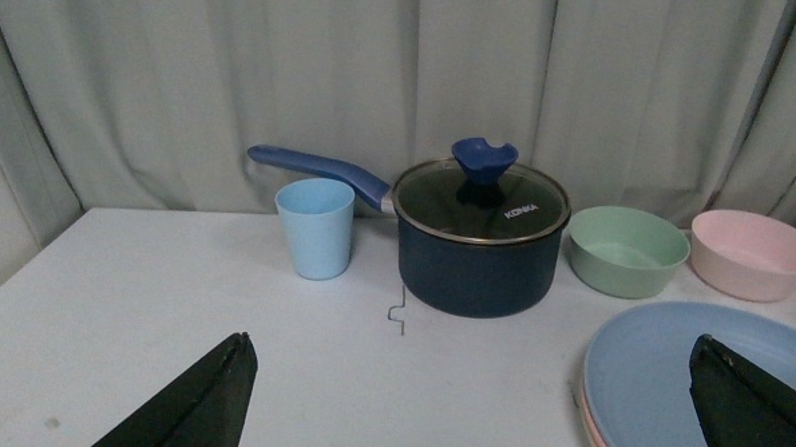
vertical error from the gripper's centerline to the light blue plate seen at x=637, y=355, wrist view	Down 0.241 m.
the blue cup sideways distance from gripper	Left 0.108 m.
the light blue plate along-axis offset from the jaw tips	0.248 m.
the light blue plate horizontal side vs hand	Right.
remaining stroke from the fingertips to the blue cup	0.360 m.
